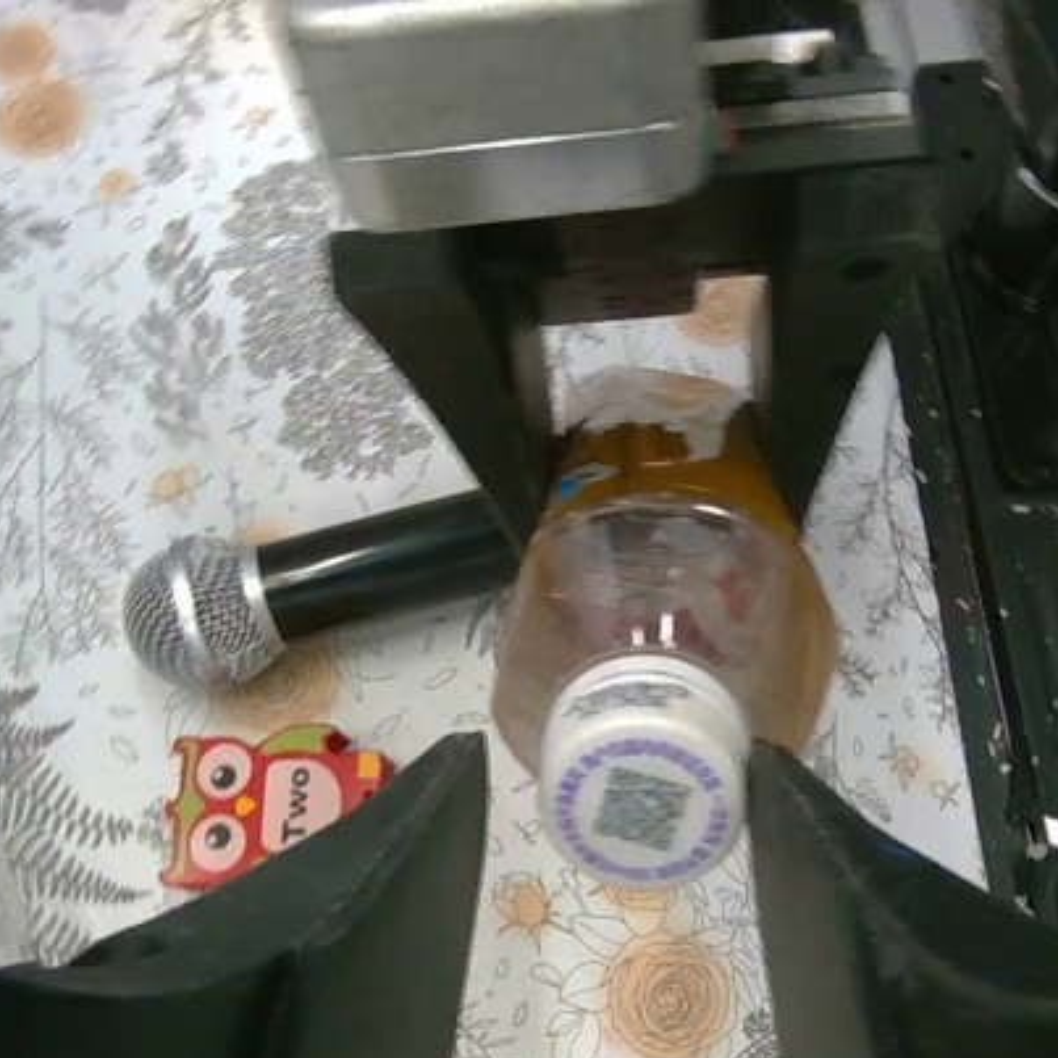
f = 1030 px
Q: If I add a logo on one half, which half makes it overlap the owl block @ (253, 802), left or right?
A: left
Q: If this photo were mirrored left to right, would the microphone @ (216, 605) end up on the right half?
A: yes
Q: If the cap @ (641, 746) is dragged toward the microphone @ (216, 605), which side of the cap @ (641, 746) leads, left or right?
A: left
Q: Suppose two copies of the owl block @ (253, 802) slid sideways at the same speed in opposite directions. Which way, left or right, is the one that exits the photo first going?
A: left
